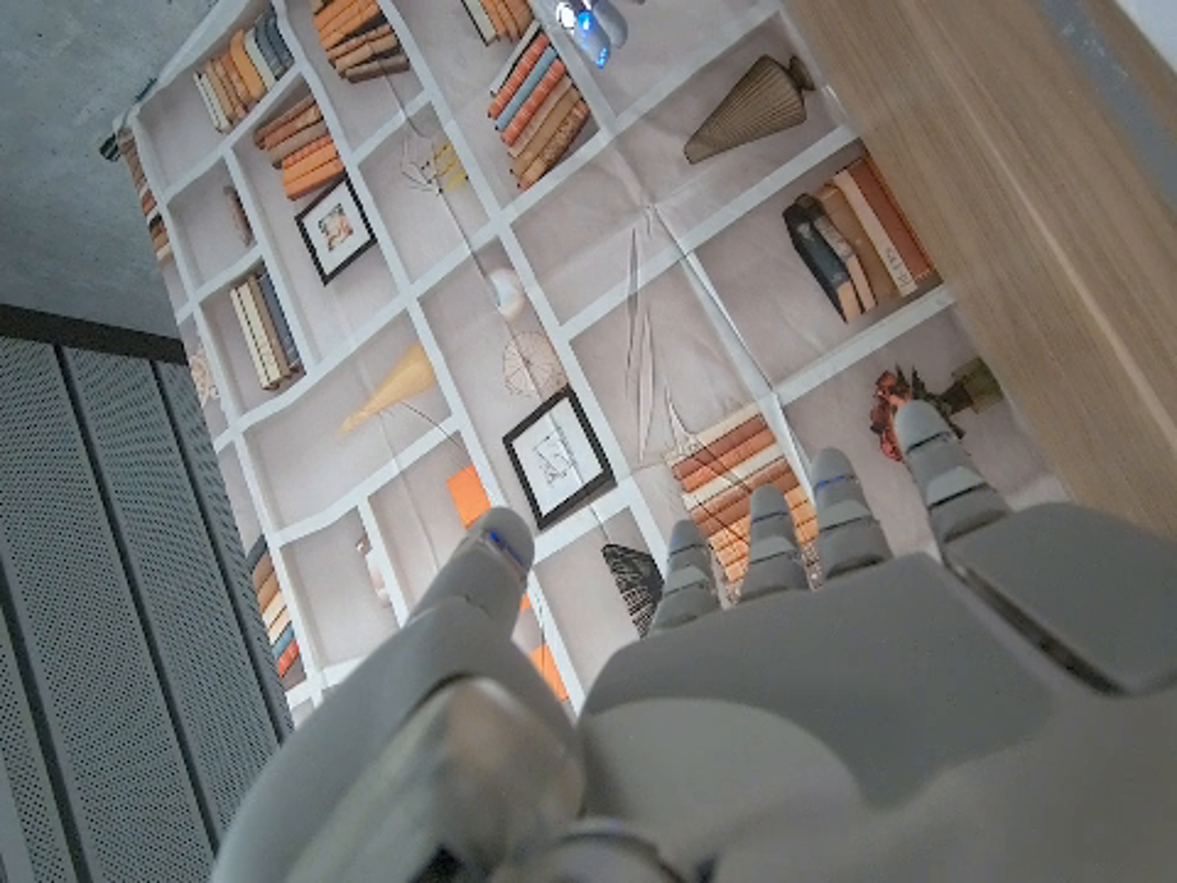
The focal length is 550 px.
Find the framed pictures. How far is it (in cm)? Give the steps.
Pixel: (560, 459)
Endpoints: (533, 413), (579, 506)
Size in pixels = sqrt((579 - 533)^2 + (506 - 413)^2) = 104 px
True size: about 10.4 cm
Depth = focal length * true size / size in pixels = 550 * 10.4 / 104 = 55.0 cm
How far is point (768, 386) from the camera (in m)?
0.517
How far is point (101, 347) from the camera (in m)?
1.349
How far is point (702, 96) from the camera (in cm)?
55.3
